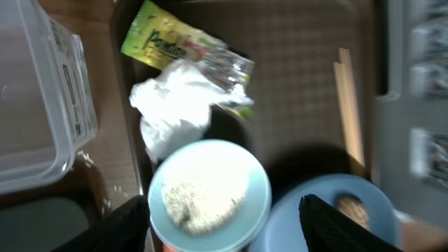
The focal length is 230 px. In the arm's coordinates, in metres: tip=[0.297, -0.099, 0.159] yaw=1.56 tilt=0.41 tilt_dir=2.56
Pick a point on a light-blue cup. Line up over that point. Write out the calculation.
Light-blue cup: at (218, 154)
Where the gripper would land: (194, 148)
Gap right in the picture ≈ 0.026 m
Gap up in the picture ≈ -0.010 m
Picture right, in the arm's axes = (cos(yaw), sin(yaw)) = (cos(1.56), sin(1.56)) = (0.011, 1.000)
Picture up, in the arm's axes = (-sin(yaw), cos(yaw)) = (-1.000, 0.011)
Move = gap right × picture right + gap up × picture up = 0.026 × (0.011, 1.000) + (-0.010) × (-1.000, 0.011) = (0.010, 0.026) m
Goal = tip + move = (0.297, -0.099) + (0.010, 0.026) = (0.307, -0.073) m
Distance to move = √(0.010² + 0.026²) = 0.028 m
Lined up before the move (within 0.02 m)? 0.028 ≥ 0.02, so no
